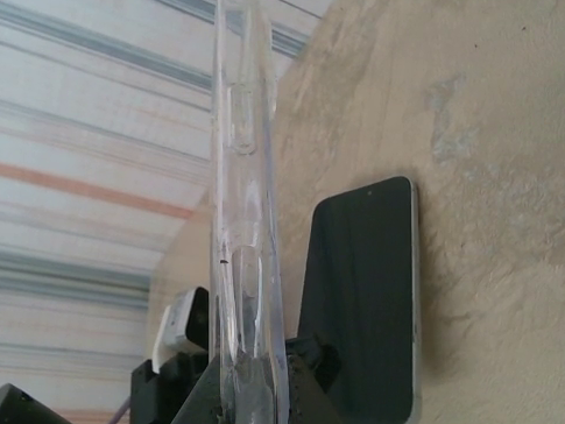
The camera is separated from pixel 330,2 by 442 millimetres.
From where the picture was taken, pixel 320,145 is about 400 millimetres away.
In terms of distance to the camera, between pixel 367,330 and pixel 78,216 the larger belongs to pixel 78,216.
Out of pixel 43,196 and pixel 189,91, closest to the camera is pixel 189,91.
The direct distance between pixel 367,330 and pixel 189,91 works out to 375 millimetres.
The distance from pixel 43,196 to pixel 78,216 is 66 millimetres.
